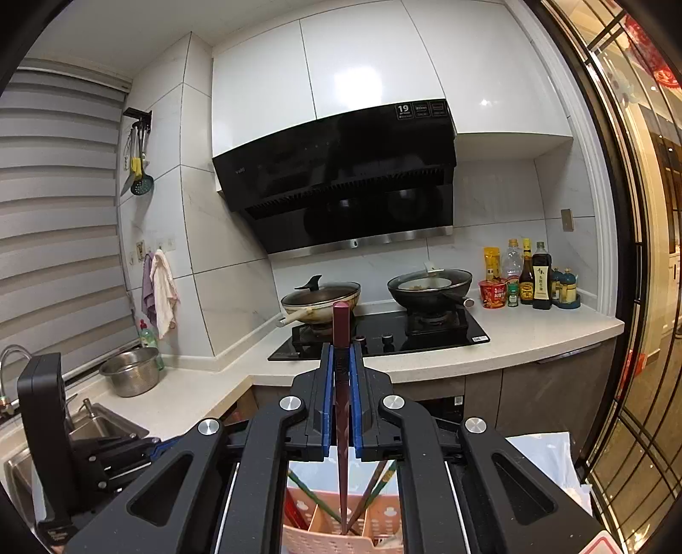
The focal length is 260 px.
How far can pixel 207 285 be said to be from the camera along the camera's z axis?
860 mm

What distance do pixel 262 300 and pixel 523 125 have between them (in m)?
1.335

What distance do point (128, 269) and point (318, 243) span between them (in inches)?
35.51

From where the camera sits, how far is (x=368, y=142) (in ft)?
2.566

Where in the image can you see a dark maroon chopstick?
(341, 409)

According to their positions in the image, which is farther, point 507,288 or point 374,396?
point 507,288

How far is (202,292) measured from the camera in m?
0.830

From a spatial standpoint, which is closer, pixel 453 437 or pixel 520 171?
pixel 453 437

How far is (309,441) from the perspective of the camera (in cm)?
6.4

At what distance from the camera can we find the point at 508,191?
1031 millimetres

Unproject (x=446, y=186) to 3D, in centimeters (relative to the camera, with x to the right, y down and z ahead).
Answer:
(40.9, -39.6, 94.0)

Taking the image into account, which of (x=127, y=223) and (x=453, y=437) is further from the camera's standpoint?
(x=127, y=223)

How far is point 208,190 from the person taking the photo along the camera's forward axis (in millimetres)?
887

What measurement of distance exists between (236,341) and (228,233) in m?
0.442

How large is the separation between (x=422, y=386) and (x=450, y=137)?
788mm

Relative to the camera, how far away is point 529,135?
65.5 cm

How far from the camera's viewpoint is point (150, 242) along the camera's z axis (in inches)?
32.07

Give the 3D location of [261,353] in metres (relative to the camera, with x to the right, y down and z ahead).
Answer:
(-0.315, 0.258, 0.973)
